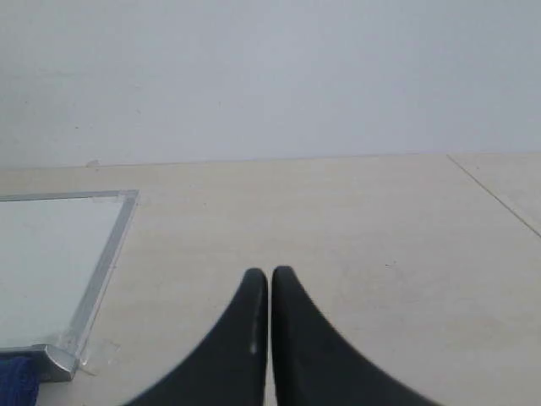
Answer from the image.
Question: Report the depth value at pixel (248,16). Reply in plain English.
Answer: 58.2 cm or so.

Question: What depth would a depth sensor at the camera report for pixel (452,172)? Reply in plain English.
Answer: The camera is 65.7 cm from pixel (452,172).

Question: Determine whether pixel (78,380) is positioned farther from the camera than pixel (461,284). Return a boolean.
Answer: False

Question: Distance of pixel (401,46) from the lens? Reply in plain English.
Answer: I'd estimate 61.9 cm.

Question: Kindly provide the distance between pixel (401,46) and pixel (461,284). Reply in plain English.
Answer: approx 36.3 cm

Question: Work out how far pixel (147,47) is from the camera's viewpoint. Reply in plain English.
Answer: Its depth is about 59.3 cm.

